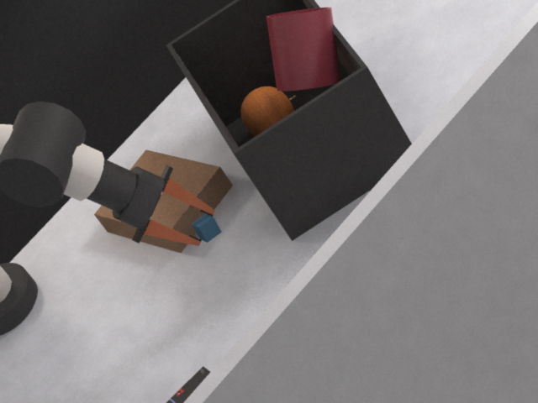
Please give distance of the spot at pixel column 18, row 129 from the block at column 206, row 227.
(1) 0.14 metres
(2) 0.28 metres
2
Distance from camera to the spot at pixel column 396, row 96 minus distance to the spot at pixel column 398, row 353: what is it?
(1) 0.34 metres
(2) 0.19 metres
(3) 0.62 metres
(4) 0.11 metres
3
Let me know how far beyond the spot at pixel column 387, row 250 the spot at pixel column 18, row 129 sits along the viewing direction.
(1) 0.36 metres
(2) 0.19 metres
1
